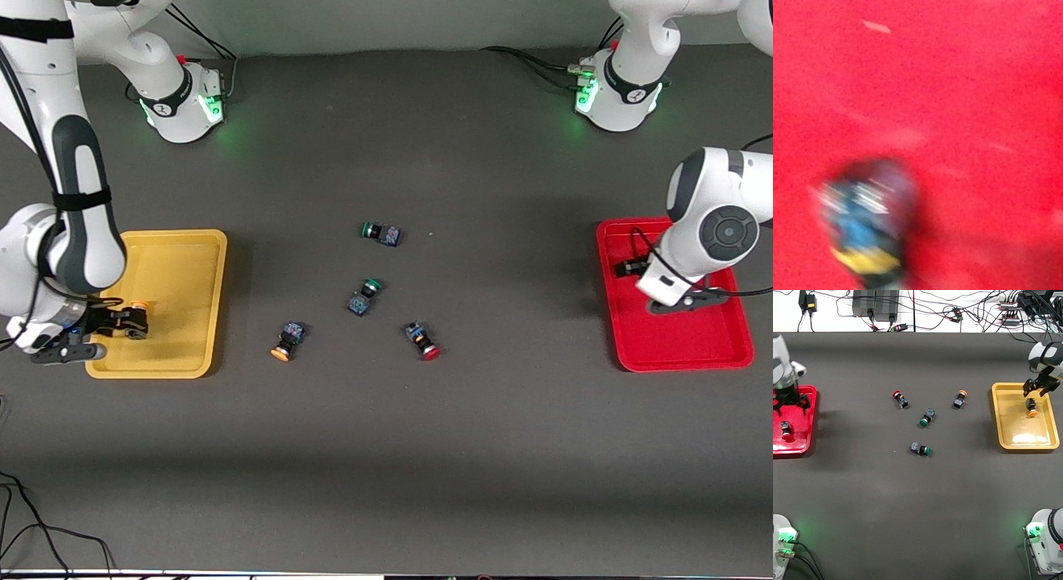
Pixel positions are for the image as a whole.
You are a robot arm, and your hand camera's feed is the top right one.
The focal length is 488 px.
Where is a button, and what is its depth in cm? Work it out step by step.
Position in the image: (871, 230)
Endpoints: (831, 242), (911, 231)
Span in pixels = √((911 − 831)² + (242 − 231)²) = 81 px
Actual span ≈ 4.0 cm
Depth = focal length × actual span / span in pixels = 488 × 4.0 / 81 = 24.1 cm
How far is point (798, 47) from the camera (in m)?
0.227
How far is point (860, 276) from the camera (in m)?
0.237
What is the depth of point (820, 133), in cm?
24.4
